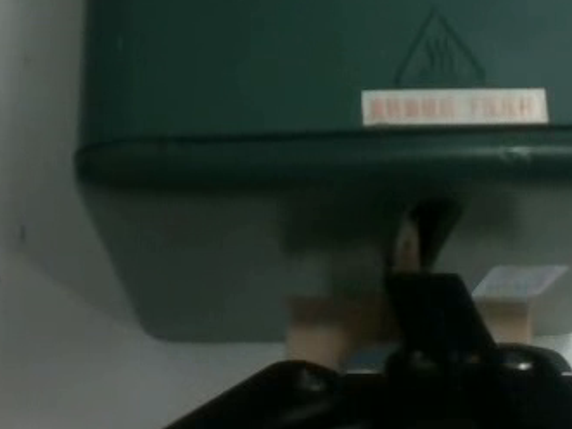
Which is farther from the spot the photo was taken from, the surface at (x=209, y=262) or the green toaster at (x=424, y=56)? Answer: the surface at (x=209, y=262)
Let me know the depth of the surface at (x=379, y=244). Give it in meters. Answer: 0.208 meters
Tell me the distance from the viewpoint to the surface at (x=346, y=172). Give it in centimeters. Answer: 17.1 centimeters
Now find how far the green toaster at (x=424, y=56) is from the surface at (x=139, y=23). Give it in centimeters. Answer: 4.9 centimeters
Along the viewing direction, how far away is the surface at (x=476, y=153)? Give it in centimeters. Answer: 17.1 centimeters
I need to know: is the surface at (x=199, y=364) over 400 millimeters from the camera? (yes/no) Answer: no
